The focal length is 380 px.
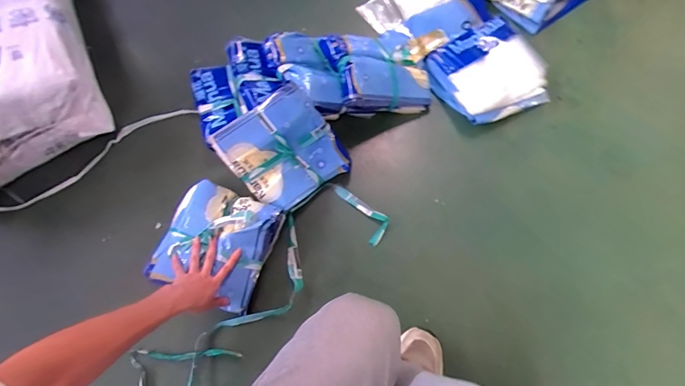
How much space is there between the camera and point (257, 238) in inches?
29.31

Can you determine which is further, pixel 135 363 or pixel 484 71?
pixel 484 71

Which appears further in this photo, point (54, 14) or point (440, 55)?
point (440, 55)

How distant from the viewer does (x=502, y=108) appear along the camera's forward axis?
88.4 cm

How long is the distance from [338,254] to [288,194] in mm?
168

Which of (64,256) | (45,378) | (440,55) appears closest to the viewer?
(45,378)

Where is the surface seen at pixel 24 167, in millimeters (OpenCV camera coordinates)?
(-709, -57, 837)

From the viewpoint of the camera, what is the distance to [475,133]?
892mm

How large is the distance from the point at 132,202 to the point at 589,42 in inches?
48.69

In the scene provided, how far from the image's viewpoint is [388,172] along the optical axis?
34.69 inches

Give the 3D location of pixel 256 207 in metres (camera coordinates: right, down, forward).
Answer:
(-0.176, 0.029, 0.769)

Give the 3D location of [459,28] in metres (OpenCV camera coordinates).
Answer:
(0.322, -0.454, 1.038)

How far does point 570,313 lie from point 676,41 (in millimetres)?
781

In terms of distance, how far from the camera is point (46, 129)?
30.47 inches

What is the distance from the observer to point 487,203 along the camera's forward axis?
83.3 cm

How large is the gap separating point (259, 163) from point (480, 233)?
1.649 ft

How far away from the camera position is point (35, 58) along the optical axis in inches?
27.60

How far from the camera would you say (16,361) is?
14.30 inches

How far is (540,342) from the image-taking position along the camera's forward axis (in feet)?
2.514

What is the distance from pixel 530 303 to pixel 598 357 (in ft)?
0.537

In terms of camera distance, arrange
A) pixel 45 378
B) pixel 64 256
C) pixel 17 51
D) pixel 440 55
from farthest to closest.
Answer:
1. pixel 440 55
2. pixel 64 256
3. pixel 17 51
4. pixel 45 378

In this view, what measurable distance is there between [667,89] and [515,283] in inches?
25.66
